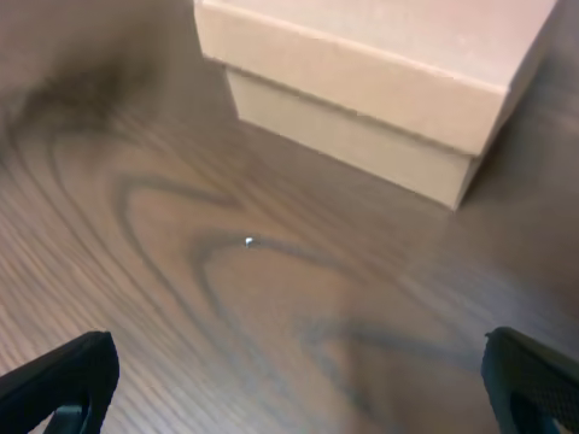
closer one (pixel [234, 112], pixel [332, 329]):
pixel [332, 329]
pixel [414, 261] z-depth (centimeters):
25
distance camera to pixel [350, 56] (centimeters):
21
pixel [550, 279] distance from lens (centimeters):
23
